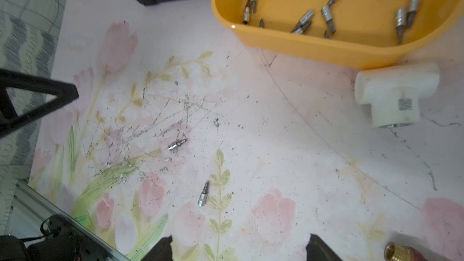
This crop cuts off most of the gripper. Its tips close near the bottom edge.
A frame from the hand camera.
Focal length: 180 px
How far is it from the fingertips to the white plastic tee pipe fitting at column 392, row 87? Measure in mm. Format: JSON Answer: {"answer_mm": 198}
